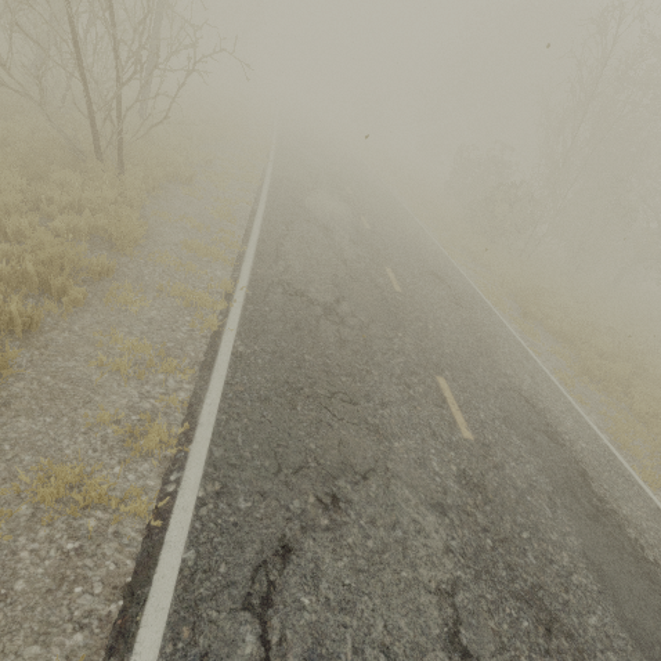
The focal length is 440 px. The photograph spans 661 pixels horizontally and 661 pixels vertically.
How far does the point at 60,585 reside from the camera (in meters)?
3.21

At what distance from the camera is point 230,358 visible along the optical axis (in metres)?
6.02

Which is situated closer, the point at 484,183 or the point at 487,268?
the point at 487,268

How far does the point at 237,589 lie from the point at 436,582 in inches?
73.6

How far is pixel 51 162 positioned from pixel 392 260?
8686mm

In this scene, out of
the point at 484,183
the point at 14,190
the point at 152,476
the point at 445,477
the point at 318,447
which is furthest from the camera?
the point at 484,183

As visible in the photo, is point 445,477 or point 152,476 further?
point 445,477

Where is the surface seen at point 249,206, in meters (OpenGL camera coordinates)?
(-2.34, 3.59, -12.72)

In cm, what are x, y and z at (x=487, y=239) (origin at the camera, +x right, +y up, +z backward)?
(781, 452, -2204)

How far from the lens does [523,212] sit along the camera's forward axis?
21.3 meters

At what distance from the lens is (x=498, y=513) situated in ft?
17.4

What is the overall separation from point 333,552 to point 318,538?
0.18 metres

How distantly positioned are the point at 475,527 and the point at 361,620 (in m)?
1.90

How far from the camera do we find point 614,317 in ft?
60.5

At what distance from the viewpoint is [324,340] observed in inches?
287

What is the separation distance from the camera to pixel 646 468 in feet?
28.0

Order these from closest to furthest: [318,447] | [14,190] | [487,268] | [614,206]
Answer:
[318,447]
[14,190]
[487,268]
[614,206]

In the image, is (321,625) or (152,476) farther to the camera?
(152,476)

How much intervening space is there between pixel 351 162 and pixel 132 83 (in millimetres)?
13693

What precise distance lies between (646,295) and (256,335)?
32.9 m

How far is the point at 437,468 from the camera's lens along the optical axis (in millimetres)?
5585

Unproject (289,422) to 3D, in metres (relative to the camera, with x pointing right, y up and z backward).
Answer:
(-0.49, -1.10, -5.32)

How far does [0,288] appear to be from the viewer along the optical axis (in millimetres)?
5077
